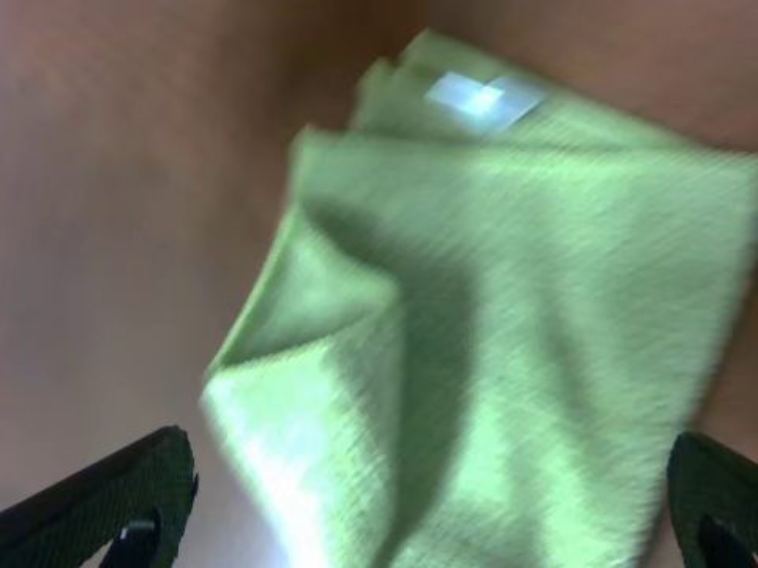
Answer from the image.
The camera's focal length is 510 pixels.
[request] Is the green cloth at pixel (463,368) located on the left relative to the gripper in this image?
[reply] No.
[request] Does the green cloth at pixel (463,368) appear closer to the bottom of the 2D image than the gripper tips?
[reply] No.
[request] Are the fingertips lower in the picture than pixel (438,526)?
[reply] No.
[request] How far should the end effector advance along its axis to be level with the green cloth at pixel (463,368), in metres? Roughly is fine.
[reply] Approximately 0.07 m.
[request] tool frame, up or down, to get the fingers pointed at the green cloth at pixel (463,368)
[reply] Down.
